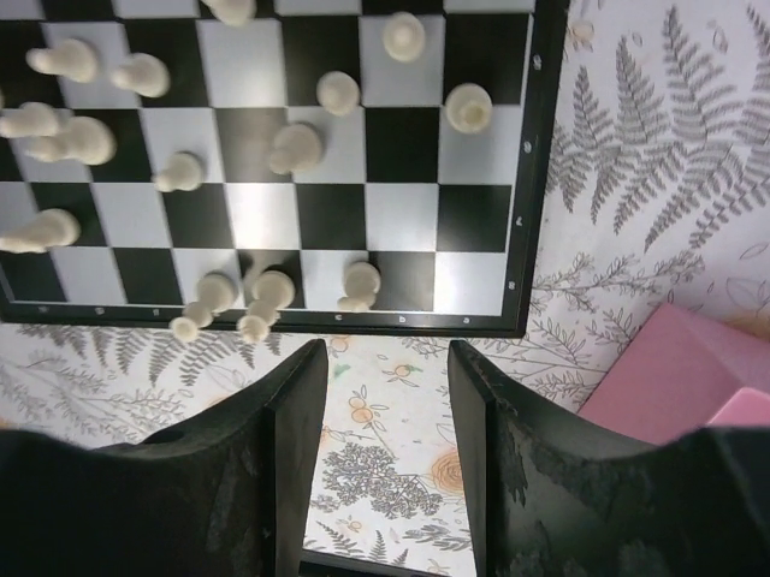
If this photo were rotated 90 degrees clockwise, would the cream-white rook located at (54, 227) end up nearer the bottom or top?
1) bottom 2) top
2)
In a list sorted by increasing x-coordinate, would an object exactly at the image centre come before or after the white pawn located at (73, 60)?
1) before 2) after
2)
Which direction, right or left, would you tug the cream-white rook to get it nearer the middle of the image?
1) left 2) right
2)
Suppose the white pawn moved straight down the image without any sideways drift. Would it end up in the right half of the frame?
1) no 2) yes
1)
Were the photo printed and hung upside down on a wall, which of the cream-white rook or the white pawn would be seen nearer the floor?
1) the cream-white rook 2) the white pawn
2)
